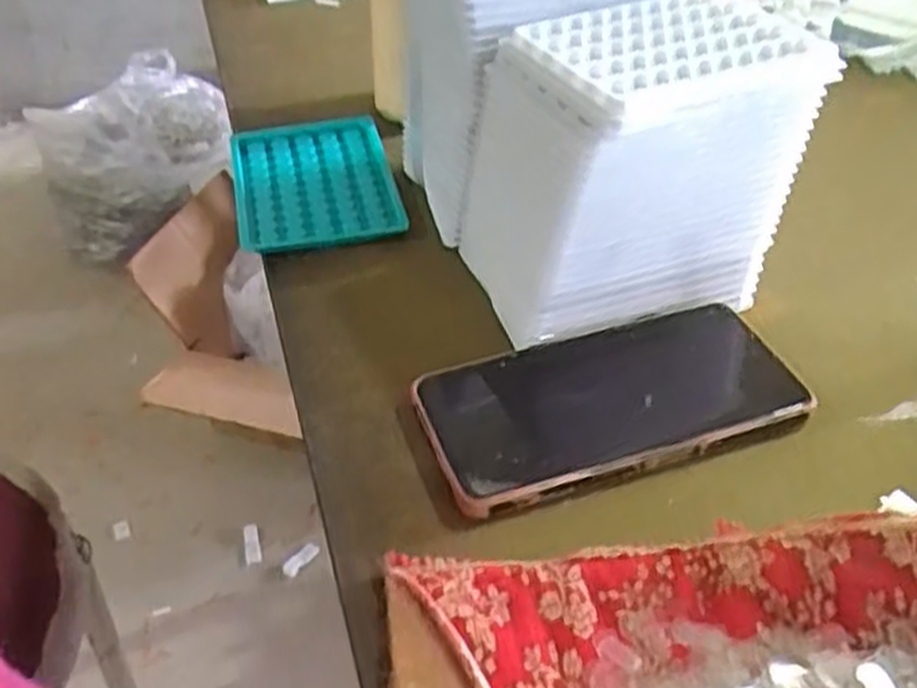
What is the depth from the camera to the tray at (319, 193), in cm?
54.2
